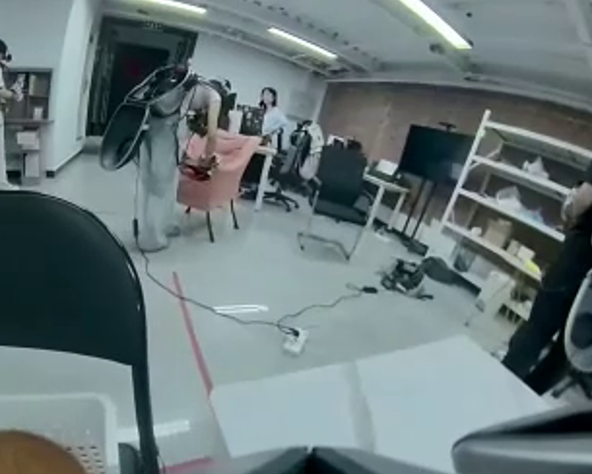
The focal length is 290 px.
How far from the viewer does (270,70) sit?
224.85 inches

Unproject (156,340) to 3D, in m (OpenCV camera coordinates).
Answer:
(-0.616, 0.431, 1.149)

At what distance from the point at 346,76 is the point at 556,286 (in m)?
6.005

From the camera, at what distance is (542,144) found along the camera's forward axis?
101.73 inches

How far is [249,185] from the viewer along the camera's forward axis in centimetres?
448.3

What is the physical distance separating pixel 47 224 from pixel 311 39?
217.52 inches

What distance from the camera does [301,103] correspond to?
616.1 cm

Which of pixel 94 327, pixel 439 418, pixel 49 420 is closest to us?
pixel 49 420

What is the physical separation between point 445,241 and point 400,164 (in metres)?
1.360

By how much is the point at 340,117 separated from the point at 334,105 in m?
0.407

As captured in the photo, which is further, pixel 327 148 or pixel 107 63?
pixel 107 63

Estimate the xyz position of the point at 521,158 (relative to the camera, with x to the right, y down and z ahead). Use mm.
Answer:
(2705, -1085, 3088)

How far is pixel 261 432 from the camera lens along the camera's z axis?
435mm

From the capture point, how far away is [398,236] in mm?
4468

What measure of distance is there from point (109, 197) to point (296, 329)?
2518 millimetres

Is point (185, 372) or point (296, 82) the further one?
point (296, 82)

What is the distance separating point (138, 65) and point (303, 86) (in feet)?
10.877

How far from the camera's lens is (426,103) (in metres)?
4.508

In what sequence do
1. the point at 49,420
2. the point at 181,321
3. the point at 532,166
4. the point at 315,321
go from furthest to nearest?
the point at 532,166 > the point at 315,321 > the point at 181,321 > the point at 49,420

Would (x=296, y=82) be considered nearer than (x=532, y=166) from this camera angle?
No

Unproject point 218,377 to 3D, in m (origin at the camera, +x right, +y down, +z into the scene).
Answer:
(-0.315, 0.547, 1.047)

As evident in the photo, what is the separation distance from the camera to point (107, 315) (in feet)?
0.991

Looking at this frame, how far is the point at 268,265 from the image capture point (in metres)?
2.187
